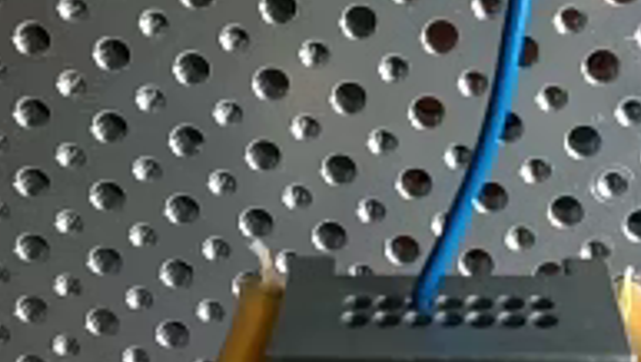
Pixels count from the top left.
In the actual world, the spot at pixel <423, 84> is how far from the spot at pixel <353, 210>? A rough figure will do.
approx. 0.04 m
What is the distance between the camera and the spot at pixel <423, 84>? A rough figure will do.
approx. 0.25 m
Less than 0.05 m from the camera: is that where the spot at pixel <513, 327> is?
no
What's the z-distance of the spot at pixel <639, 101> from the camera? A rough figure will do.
approx. 0.24 m
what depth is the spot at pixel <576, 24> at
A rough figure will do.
approx. 0.24 m
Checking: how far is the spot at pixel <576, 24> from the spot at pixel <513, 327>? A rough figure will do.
approx. 0.14 m
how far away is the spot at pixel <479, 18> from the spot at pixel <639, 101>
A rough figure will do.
approx. 0.05 m
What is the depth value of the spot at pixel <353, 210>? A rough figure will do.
approx. 0.26 m
